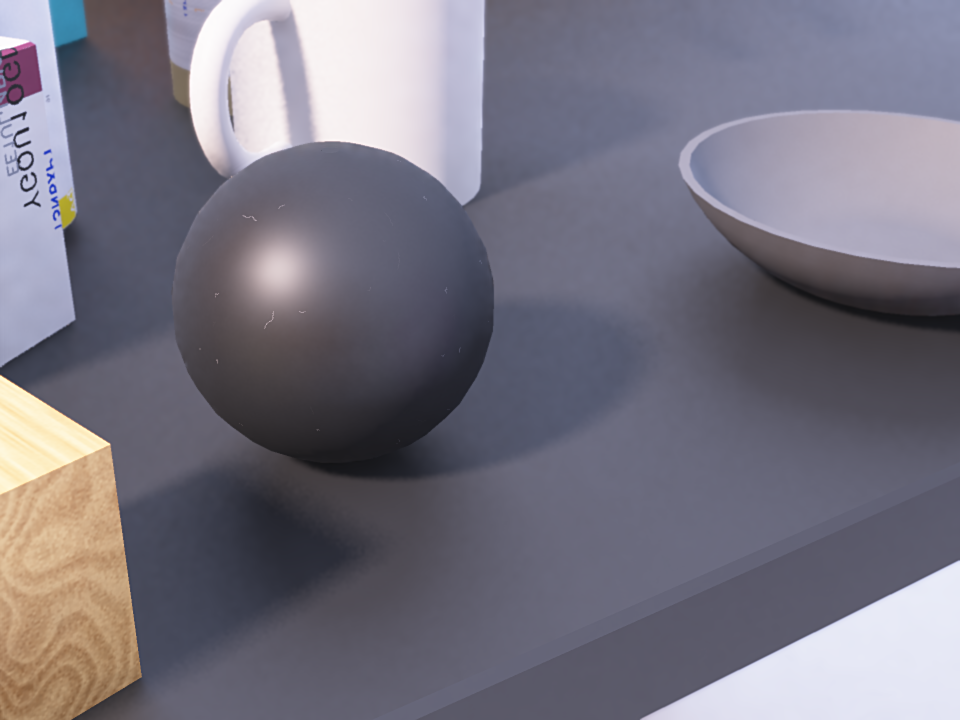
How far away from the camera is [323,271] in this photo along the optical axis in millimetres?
237

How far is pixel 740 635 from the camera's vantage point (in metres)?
0.259

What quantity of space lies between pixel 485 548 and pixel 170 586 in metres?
0.060

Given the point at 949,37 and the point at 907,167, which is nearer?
the point at 907,167

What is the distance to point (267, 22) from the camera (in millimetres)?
371

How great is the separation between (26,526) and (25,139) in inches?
5.60

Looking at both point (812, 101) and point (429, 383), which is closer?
point (429, 383)

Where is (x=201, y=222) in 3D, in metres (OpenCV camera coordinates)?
(-0.055, -0.027, 0.254)

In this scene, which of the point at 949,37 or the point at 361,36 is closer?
the point at 361,36

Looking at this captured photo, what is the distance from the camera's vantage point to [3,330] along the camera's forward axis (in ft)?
1.013

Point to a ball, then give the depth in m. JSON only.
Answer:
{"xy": [333, 302], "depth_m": 0.237}

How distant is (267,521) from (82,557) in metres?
0.062

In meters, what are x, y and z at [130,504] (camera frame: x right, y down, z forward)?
(-0.071, 0.029, 0.262)

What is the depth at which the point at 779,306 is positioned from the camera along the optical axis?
13.80 inches

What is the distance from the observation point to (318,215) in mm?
241

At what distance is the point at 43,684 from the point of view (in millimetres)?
202

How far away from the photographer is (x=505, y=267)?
14.55 inches
